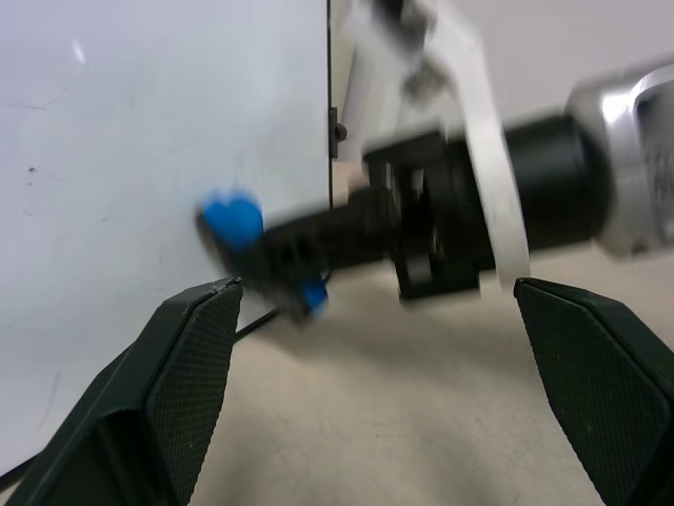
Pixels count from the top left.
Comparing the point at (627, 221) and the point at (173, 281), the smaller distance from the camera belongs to the point at (627, 221).
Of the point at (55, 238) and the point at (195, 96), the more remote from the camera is the point at (195, 96).
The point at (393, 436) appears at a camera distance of 178 millimetres.
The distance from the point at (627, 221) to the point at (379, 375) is 134 millimetres.
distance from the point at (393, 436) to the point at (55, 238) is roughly 149 millimetres
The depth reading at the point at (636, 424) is 63 millimetres.
